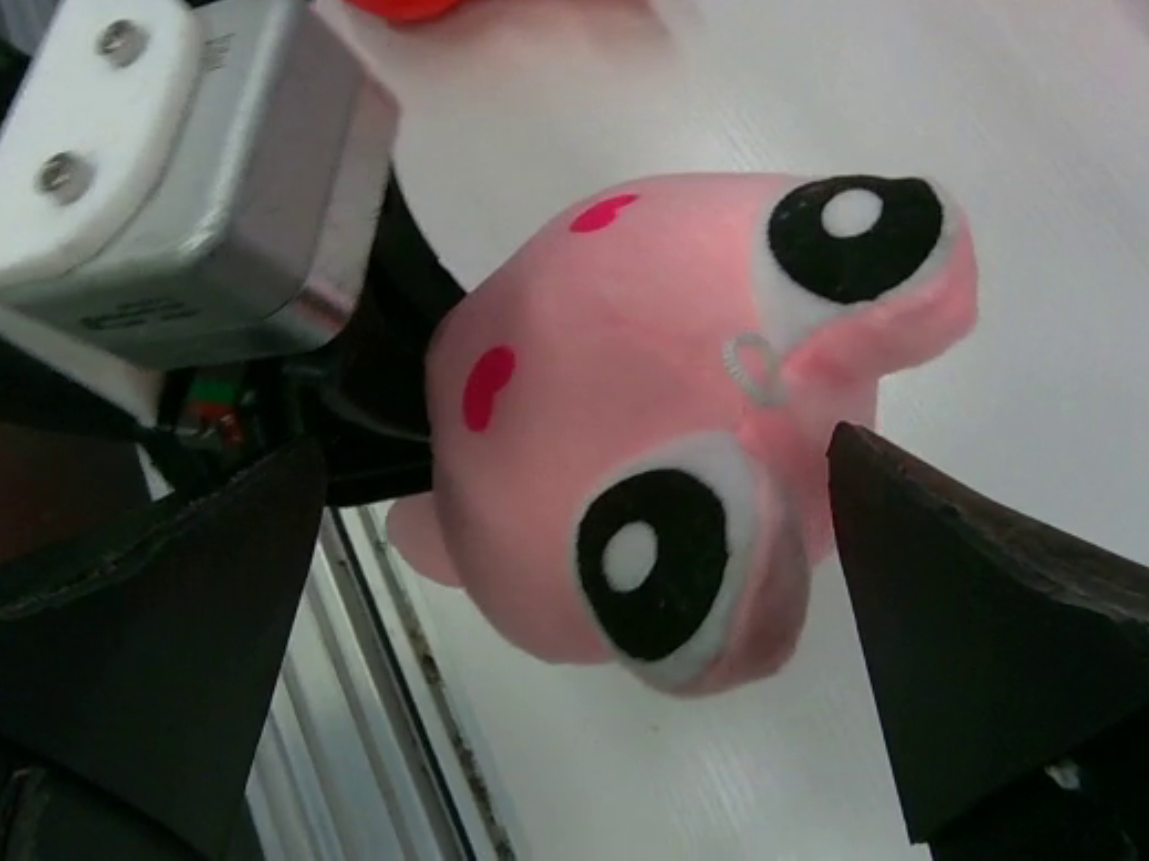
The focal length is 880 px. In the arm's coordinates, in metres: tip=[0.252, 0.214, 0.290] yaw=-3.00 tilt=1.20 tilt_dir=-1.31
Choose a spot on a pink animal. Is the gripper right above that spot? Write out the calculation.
Pink animal: at (640, 386)
Where the gripper would land: (573, 449)
Gap right in the picture: about 0.012 m
Gap up in the picture: about 0.009 m
Picture right, in the arm's axes = (cos(yaw), sin(yaw)) = (cos(-3.00), sin(-3.00)) = (-0.990, -0.141)
Picture up, in the arm's axes = (-sin(yaw), cos(yaw)) = (0.141, -0.990)
Move = gap right * picture right + gap up * picture up = 0.012 * (-0.990, -0.141) + 0.009 * (0.141, -0.990) = (-0.011, -0.011) m
Target = tip + move = (0.252, 0.214) + (-0.011, -0.011) = (0.241, 0.203) m
Distance to move = sqrt((-0.011)^2 + (-0.011)^2) = 0.016 m
Lined up (within 0.02 m)? 0.016 < 0.02, so yes
